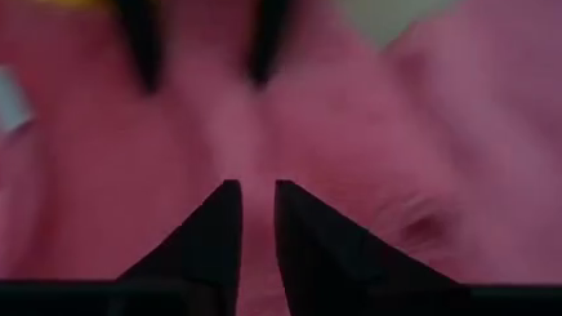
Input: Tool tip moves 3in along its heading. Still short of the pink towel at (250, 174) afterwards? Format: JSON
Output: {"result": false}
